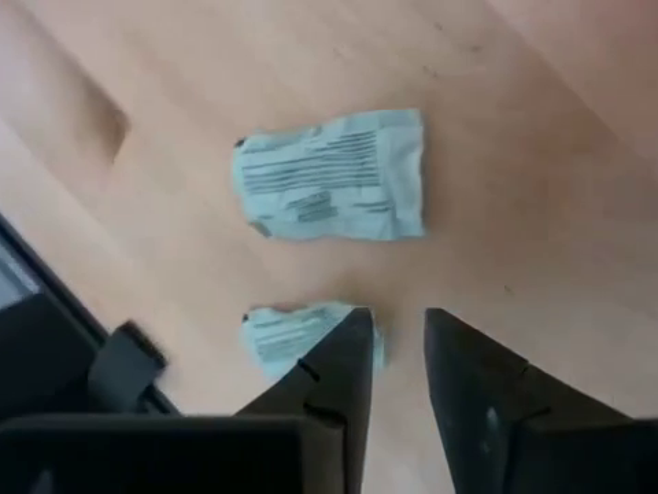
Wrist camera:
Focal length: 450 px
The distance separating the spot at (117, 271) and the crumpled packet at (272, 334) is roughly 0.079 m.
The distance separating the spot at (439, 265) and the spot at (158, 373) is roughly 0.133 m.
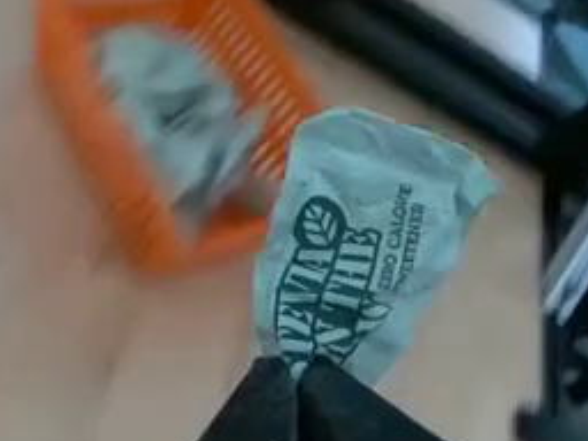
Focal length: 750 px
The distance separating the printed packet at (361, 244) and the spot at (260, 221) is roughly 0.238 m.
The distance separating the bin at (155, 102) and the spot at (207, 299) is roughly 0.095 m.
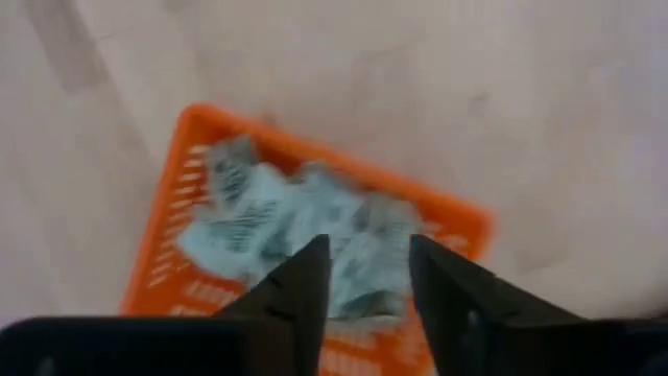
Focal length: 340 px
The distance separating the orange bin at (183, 178) and the spot at (639, 331) is roughly 0.169 m.
The distance separating the spot at (352, 255) and the spot at (259, 100) is roughly 0.106 m.
